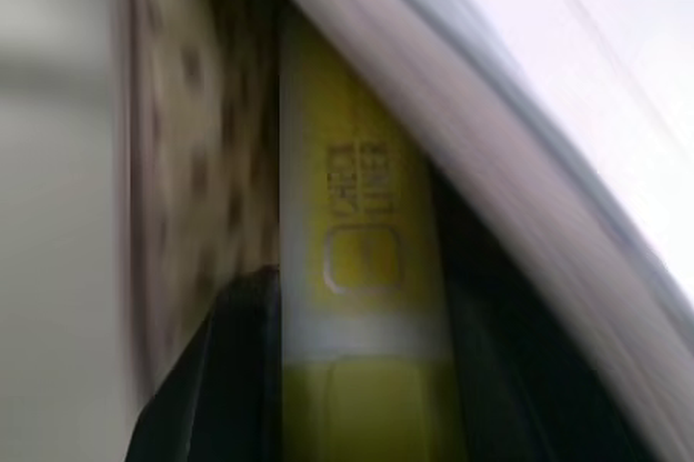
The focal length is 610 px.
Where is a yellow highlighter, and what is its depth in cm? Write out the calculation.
Location: (361, 341)
Endpoints: (283, 312), (448, 311)
Span in pixels = √((448 - 283)² + (312 - 311)²) = 165 px
Actual span ≈ 2.3 cm
Depth = focal length × actual span / span in pixels = 610 × 2.3 / 165 = 8.5 cm
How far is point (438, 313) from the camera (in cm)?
8.4
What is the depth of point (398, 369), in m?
0.082
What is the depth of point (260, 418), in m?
0.066
